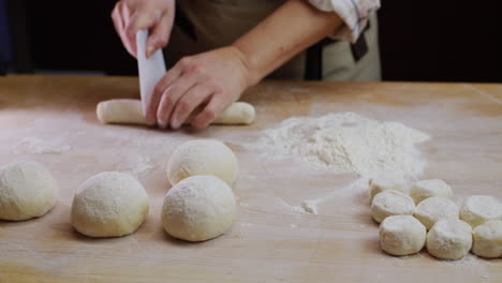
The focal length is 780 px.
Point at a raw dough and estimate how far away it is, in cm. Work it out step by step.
Pixel: (136, 114)
Edge pixels: (96, 112), (254, 114)
Apparent size = √((254 − 96)² + (114 − 112)²) = 158 px
Real size ≈ 24.5 cm
Distance from the camera = focal length × real size / apparent size = 780 × 24.5 / 158 = 120.9 cm
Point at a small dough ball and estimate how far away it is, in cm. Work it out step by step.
Pixel: (109, 205)
Edge pixels: (72, 217), (147, 195)
Apparent size = √((147 − 72)² + (217 − 195)²) = 78 px
Real size ≈ 9.3 cm
Distance from the camera = focal length × real size / apparent size = 780 × 9.3 / 78 = 93.0 cm
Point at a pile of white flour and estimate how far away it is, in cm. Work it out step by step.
Pixel: (350, 143)
Edge pixels: (266, 134), (418, 151)
Apparent size = √((418 − 266)² + (151 − 134)²) = 153 px
Real size ≈ 22.0 cm
Distance from the camera = focal length × real size / apparent size = 780 × 22.0 / 153 = 112.2 cm
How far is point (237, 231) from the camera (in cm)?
93.1
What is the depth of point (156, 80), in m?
1.211
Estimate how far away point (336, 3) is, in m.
1.221
